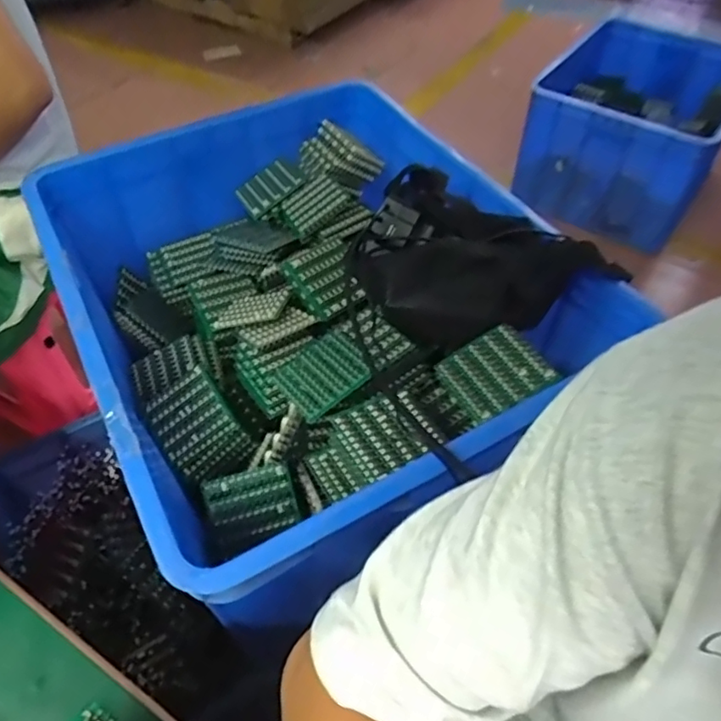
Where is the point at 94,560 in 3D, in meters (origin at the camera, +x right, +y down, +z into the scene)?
(-0.330, 0.248, 0.721)

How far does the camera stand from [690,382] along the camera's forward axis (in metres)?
0.194

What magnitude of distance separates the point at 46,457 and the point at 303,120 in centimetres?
64.9

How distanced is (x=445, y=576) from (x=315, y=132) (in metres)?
0.764

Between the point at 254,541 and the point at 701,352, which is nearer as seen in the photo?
the point at 701,352

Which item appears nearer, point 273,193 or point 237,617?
point 237,617

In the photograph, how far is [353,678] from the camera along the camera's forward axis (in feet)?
0.880

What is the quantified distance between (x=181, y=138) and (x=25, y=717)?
0.735m

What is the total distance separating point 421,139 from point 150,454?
1.725 ft

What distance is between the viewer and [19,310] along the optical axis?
0.843 meters

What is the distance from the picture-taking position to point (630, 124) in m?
1.637

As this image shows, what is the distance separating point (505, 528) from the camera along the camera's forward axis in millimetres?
245

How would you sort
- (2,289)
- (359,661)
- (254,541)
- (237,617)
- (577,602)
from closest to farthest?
(577,602) → (359,661) → (237,617) → (254,541) → (2,289)

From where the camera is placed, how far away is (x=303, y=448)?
63.2 cm

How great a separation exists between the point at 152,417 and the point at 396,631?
0.452 meters

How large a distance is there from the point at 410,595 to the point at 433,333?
38.1 cm

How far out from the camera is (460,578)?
9.78 inches

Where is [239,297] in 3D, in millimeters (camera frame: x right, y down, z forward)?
(-157, -82, 756)

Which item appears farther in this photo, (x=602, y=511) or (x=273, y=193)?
(x=273, y=193)

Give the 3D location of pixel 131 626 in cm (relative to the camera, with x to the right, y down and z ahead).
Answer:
(-28.5, 33.2, 72.6)

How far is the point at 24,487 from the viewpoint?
89.4 centimetres

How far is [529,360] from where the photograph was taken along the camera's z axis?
1.829ft

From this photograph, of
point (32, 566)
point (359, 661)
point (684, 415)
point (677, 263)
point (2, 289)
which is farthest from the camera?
point (677, 263)
